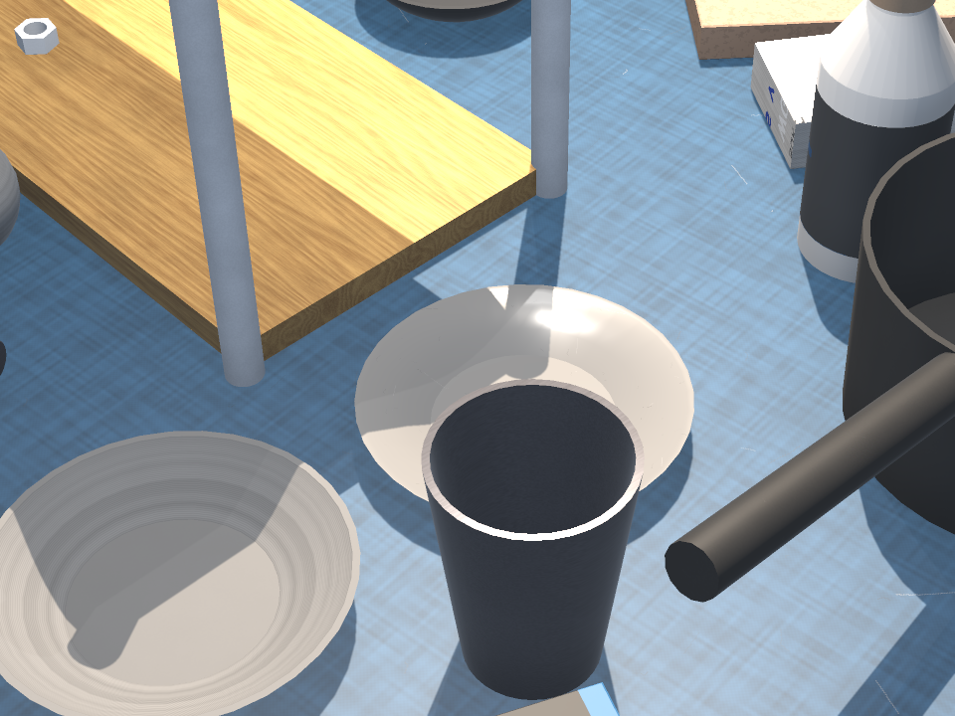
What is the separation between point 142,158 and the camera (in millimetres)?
946

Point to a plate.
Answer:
(172, 577)

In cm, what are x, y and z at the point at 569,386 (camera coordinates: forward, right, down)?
(69.6, 3.3, 1.0)

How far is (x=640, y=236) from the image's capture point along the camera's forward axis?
0.921 meters

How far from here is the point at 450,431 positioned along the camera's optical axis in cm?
69.0

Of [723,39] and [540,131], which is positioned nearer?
[540,131]

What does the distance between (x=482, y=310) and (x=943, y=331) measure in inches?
8.18

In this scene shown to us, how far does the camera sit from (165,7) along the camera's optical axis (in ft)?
3.427

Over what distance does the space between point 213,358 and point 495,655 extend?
0.230 meters

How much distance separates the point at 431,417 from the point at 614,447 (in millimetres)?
152

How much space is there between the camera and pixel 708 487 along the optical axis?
80.0 cm

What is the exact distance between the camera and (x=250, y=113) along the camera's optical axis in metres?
0.972

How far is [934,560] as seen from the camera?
0.769 metres

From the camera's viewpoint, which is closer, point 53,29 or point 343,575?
point 343,575

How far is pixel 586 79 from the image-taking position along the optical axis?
1016mm

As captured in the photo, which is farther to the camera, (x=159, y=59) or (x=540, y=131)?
(x=159, y=59)

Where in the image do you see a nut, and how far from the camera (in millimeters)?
[36, 36], 1008 millimeters

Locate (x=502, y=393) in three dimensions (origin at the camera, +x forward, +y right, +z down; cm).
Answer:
(69.8, 0.9, 1.3)

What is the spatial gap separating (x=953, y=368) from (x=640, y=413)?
0.505ft
